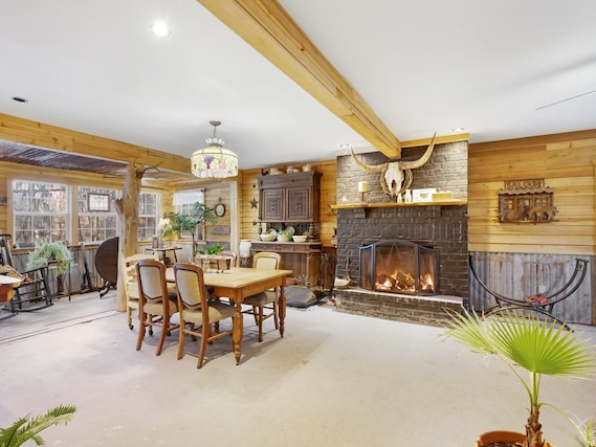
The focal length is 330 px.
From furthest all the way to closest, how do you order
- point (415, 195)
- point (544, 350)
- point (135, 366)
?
point (415, 195) > point (135, 366) > point (544, 350)

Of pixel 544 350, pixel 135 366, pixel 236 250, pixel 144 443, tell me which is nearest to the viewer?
pixel 544 350

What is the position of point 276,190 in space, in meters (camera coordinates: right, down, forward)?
(-0.42, -0.64, 6.24)

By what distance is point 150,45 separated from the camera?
2182 millimetres

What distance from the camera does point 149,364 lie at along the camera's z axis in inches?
115

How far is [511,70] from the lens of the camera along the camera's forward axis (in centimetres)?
267

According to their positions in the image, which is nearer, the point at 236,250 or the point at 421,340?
the point at 421,340

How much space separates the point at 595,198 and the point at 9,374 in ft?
21.4

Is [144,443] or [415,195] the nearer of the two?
[144,443]

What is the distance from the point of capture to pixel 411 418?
2.23m

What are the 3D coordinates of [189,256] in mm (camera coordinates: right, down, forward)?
(-2619, 802, 7805)

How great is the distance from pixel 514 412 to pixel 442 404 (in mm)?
456

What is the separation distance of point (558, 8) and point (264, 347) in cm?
345

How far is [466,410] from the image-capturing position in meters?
2.32

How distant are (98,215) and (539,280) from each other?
7793mm

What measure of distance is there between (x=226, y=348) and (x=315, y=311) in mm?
1787

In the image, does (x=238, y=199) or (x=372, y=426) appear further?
(x=238, y=199)

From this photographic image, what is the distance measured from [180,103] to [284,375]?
273cm

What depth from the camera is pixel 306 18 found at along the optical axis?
1.96m

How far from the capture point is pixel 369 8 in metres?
1.88

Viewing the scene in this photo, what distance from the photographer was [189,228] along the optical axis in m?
7.29

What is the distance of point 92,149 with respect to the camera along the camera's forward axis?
428cm

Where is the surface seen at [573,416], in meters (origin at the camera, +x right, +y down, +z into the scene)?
(1.85, 1.30, 2.29)
